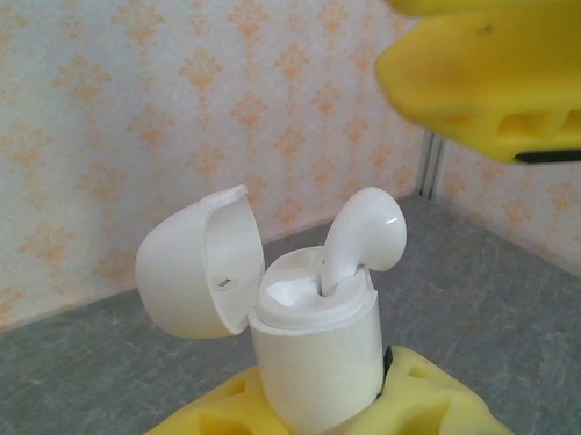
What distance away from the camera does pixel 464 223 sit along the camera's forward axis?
0.847 metres

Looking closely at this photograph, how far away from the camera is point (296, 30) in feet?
2.136

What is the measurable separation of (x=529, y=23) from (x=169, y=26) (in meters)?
0.533

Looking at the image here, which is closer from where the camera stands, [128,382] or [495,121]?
[495,121]

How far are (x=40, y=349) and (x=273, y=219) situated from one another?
379 mm

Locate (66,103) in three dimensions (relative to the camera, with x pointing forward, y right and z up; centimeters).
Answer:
(52.4, -25.0, 12.8)

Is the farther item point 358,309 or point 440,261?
point 440,261

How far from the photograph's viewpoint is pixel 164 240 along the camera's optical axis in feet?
0.223

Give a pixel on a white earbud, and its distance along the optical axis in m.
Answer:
(368, 230), 0.078 m

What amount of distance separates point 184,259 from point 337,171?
76.3cm

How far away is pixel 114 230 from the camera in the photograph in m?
0.616

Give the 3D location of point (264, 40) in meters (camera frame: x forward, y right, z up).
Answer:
(0.628, -0.035, 0.244)

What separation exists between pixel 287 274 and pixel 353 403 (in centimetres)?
2.3

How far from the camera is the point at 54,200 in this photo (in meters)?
0.557

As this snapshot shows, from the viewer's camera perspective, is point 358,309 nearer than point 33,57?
Yes

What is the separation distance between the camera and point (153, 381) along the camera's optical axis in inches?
20.17

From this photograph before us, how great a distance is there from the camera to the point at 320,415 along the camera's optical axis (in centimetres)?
6.6

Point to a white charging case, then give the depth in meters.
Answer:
[311,359], 0.064 meters

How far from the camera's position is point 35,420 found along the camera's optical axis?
18.38 inches
